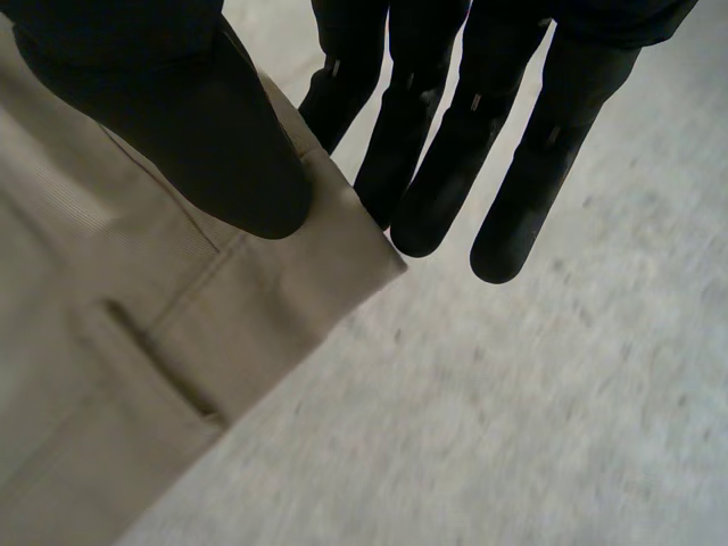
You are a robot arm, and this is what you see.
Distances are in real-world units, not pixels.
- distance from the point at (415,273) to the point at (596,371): 0.280 m
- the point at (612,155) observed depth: 0.736 m
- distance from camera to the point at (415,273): 0.603 m
